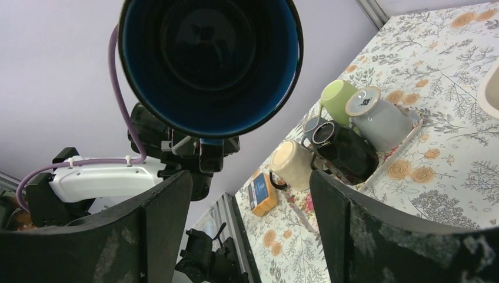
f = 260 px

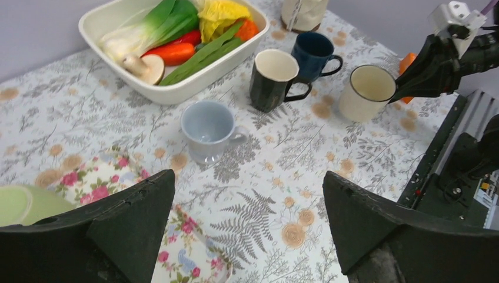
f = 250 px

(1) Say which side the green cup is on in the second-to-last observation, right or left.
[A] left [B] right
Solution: B
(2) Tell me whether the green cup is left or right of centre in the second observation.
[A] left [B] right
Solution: A
